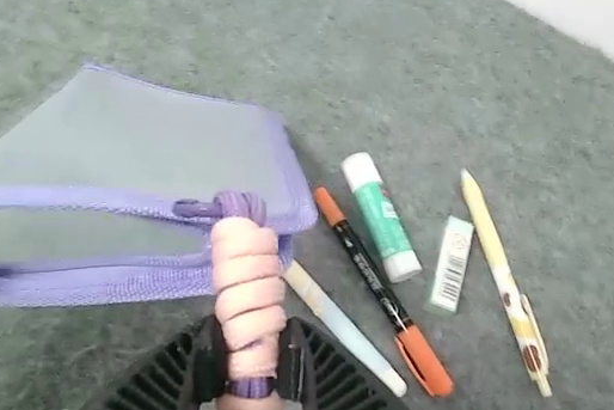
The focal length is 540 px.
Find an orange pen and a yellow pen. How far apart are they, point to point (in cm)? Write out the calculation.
Orange pen: at (381, 293), depth ≈ 31.3 cm
Yellow pen: at (505, 281), depth ≈ 32.4 cm
Offset across the image ≈ 7.6 cm
Depth offset = 32.4 - 31.3 = 1.1 cm
Total distance = √(offset across the image² + depth offset²) = √(7.6² + 1.1²) = 7.7 cm
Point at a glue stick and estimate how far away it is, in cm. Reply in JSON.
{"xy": [381, 215], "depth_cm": 32.0}
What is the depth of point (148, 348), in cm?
29.3
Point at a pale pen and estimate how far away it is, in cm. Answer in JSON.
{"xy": [345, 329], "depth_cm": 30.4}
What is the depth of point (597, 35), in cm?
41.2
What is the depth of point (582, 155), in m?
0.379
